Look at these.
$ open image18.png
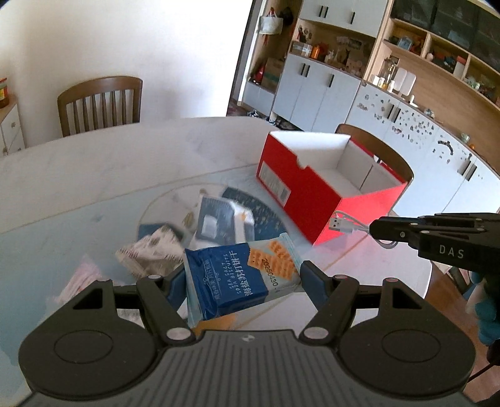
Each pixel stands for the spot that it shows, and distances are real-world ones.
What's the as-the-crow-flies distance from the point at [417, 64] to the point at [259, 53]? Estimated: 201.6 centimeters.
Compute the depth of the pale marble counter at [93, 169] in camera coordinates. It's 40.8 centimeters away.
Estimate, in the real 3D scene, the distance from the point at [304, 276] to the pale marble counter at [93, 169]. I'd say 46.6 centimeters.
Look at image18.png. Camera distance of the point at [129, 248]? Roughly 24.2 centimeters from the viewpoint.
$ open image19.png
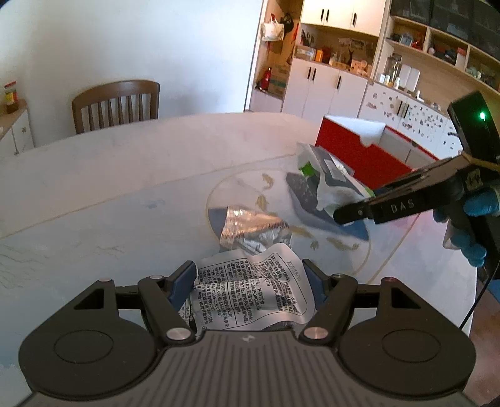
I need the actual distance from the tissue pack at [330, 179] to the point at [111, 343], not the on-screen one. ~22.5 centimeters
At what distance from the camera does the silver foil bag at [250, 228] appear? Depth: 21.8 centimeters.
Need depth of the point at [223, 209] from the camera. About 31.5 centimeters.
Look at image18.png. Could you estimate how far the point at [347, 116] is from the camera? I'd estimate 196.3 centimeters.
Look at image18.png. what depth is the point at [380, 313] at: Depth: 6.3 centimeters.
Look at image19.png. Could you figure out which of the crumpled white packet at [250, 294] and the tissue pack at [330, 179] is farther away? The tissue pack.
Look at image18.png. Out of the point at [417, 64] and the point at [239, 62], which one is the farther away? I think the point at [239, 62].
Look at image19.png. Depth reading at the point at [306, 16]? It's 186.6 centimeters away.
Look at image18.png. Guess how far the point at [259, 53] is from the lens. Roughly 264.1 centimeters from the viewpoint.
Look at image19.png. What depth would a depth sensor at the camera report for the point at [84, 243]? Depth: 22.6 centimeters.
